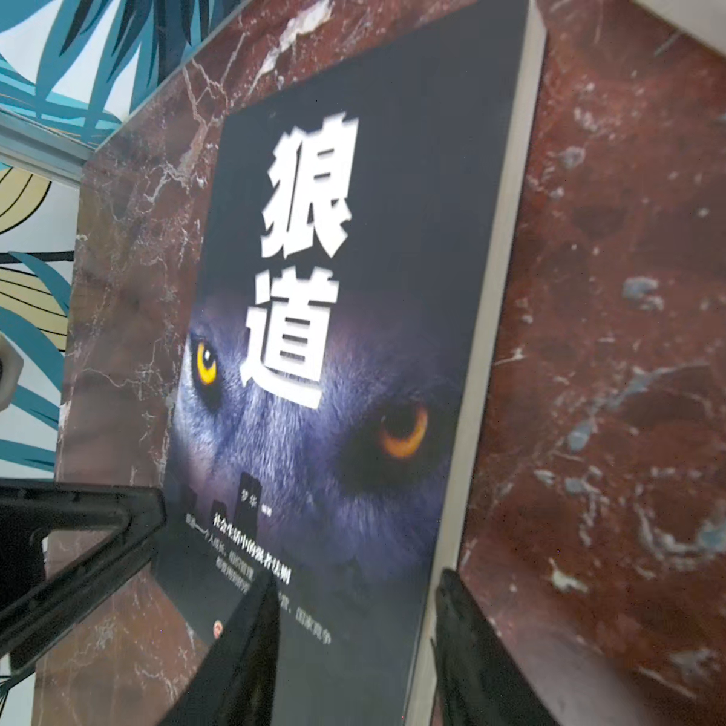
Distance from the jaw tips to the dark wolf-cover book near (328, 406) along the approach axis?
(a) 0.08 m
(b) 0.05 m
Answer: b
Please check if the fingers are aligned to the dark wolf-cover book within 0.029 m.
(a) No
(b) Yes
Answer: b
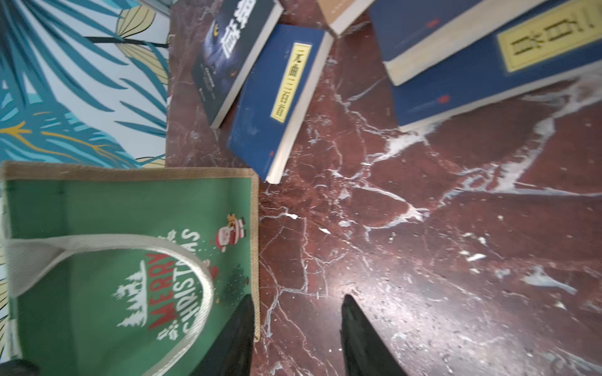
Distance from the jaw tips to the sticker near (534, 33) along the approach axis?
(a) 0.12 m
(b) 0.18 m
(c) 0.41 m
(d) 0.27 m
Answer: a
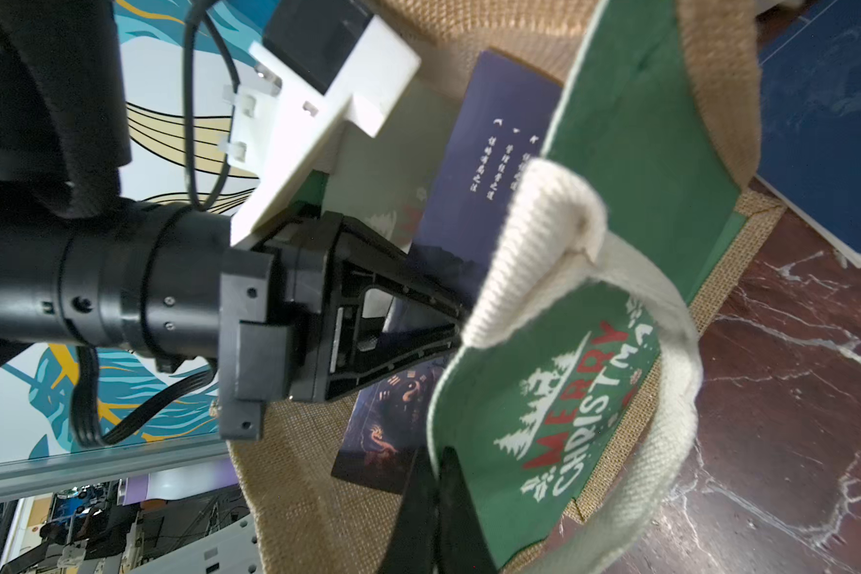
Distance from the jaw tips to the navy book near (512, 98) along the approach axis?
(a) 0.07 m
(b) 0.04 m
(c) 0.02 m
Answer: a
